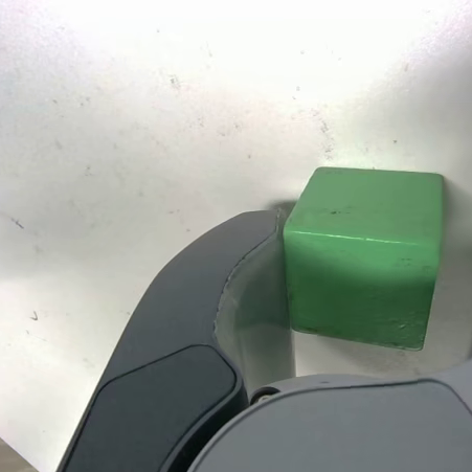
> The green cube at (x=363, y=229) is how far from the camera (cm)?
10.5 cm.
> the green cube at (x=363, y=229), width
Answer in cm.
I'd say 3.9 cm.
